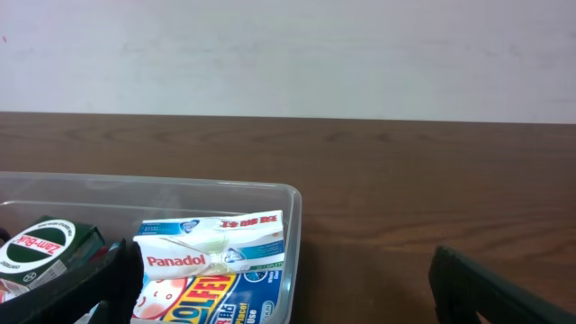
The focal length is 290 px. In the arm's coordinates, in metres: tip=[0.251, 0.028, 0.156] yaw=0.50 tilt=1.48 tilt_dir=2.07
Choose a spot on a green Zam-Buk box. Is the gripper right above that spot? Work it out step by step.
Green Zam-Buk box: pixel (57, 244)
Going straight down, the gripper lands: below the image
Error right in the image ≈ -0.195 m
Error up in the image ≈ 0.106 m
Image right, in the arm's axes = (cos(yaw), sin(yaw)) = (cos(0.50), sin(0.50)) = (0.878, 0.479)
Image up, in the arm's axes = (-sin(yaw), cos(yaw)) = (-0.479, 0.878)
Move = error right × image right + error up × image up = -0.195 × (0.878, 0.479) + 0.106 × (-0.479, 0.878) = (-0.222, 0.000) m
New position = tip + move = (0.251, 0.028) + (-0.222, 0.000) = (0.029, 0.028) m
Distance to move = √((-0.222)² + 0.000²) = 0.222 m
Lined up (within 0.02 m)? 0.222 ≥ 0.02, so no
